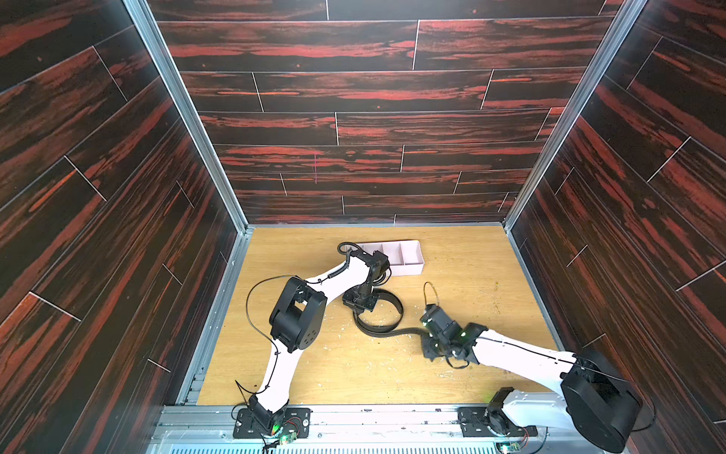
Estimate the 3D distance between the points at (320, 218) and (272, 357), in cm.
73.4
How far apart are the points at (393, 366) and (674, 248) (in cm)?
72.2
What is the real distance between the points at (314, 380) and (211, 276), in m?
0.544
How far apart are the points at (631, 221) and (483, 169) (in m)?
0.472
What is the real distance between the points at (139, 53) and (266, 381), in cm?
87.7
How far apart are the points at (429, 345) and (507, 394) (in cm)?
21.1
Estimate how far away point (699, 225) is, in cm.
54.5
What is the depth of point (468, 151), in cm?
96.7
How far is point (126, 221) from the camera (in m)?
0.655
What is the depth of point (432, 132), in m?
0.911
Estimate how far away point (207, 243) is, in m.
0.991
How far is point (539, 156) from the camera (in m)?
0.995
